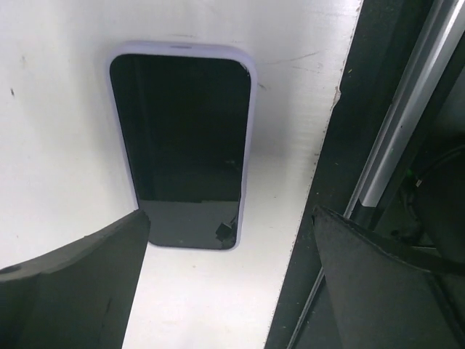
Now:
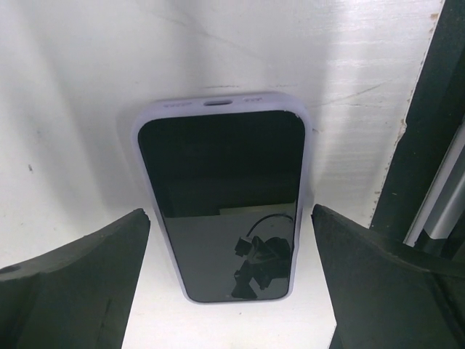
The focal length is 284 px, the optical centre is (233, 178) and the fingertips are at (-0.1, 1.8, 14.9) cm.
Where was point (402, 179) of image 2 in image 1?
[339, 144]
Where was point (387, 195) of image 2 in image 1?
[326, 159]
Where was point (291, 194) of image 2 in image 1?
[239, 144]
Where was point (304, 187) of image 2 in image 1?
[249, 140]
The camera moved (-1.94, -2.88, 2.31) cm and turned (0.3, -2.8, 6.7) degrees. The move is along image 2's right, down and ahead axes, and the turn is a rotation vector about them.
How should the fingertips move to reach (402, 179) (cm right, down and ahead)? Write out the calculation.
Same point in image 1: (339, 144)
Lens distortion: small
Without the rotation = (339, 144) rotated by (-0.3, 2.8, -6.7) degrees = (350, 132)
Parallax in x = 350 − 402 = -52 px
Pixels from centre = 350 − 233 = 117 px
Depth = (focal length × move right − pixels from centre × move ahead) / parallax = (284 × (-1.94) − 117 × 2.31) / (-52) = (-550.96 − 270.27) / (-52) = -821.23 / (-52) = 15.8 cm
Right of the camera = (x − centre x) × depth / focal length = (402 − 233) × 15.8 / 284 = 9.4 cm
Down from the camera = (y − centre y) × depth / focal length = (179 − 178) × 15.8 / 284 = 0.1 cm
From the fingertips = (right, down, depth) − fingertips = (9.4, 0.1, 15.8) − (-0.1, 1.8, 14.9) = (9.5, -1.7, 0.9) cm
Is that point where the fingertips would close? no
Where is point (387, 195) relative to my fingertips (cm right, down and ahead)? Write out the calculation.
Same point in image 1: (326, 159)
Lens distortion: small
Without the rotation = (326, 159) rotated by (-0.3, 2.8, -6.7) degrees = (339, 148)
Parallax in x = 339 − 387 = -48 px
Pixels from centre = 339 − 233 = 106 px
Depth = (focal length × move right − pixels from centre × move ahead) / parallax = (284 × (-1.94) − 106 × 2.31) / (-48) = (-550.96 − 244.86) / (-48) = -795.82 / (-48) = 16.6 cm
Right of the camera = (x − centre x) × depth / focal length = (387 − 233) × 16.6 / 284 = 9.0 cm
Down from the camera = (y − centre y) × depth / focal length = (195 − 178) × 16.6 / 284 = 1.0 cm
From the fingertips = (right, down, depth) − fingertips = (9.0, 1.0, 16.6) − (-0.1, 1.8, 14.9) = (9.1, -0.8, 1.7) cm
Is that point where the fingertips would close? no
